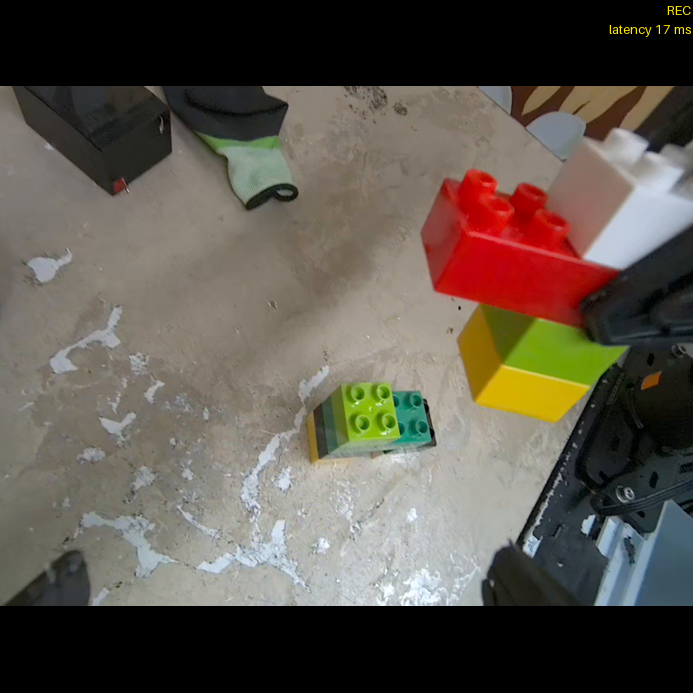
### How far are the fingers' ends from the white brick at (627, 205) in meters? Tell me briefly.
About 0.111 metres from the white brick at (627, 205).

